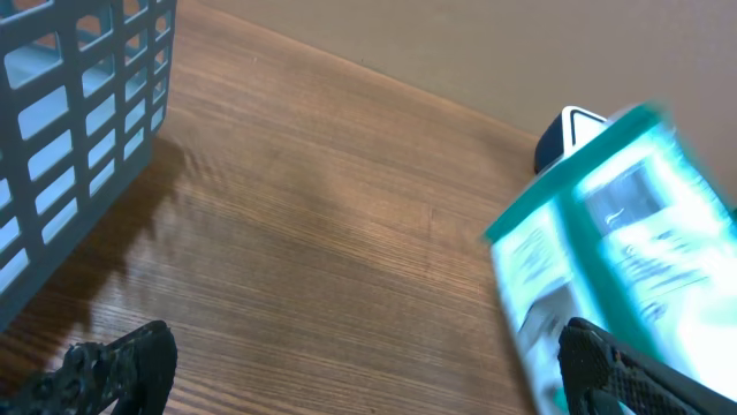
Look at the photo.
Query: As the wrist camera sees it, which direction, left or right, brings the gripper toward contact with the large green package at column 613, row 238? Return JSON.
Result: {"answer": "right"}
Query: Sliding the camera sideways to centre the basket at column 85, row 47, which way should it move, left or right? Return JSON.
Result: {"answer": "left"}
